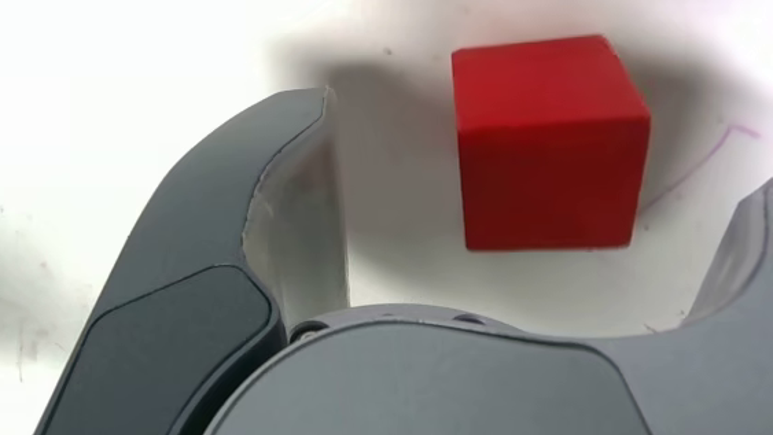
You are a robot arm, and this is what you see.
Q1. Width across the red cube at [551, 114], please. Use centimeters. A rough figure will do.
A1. 4 centimeters.

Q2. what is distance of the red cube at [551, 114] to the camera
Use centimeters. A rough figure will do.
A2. 12 centimeters.

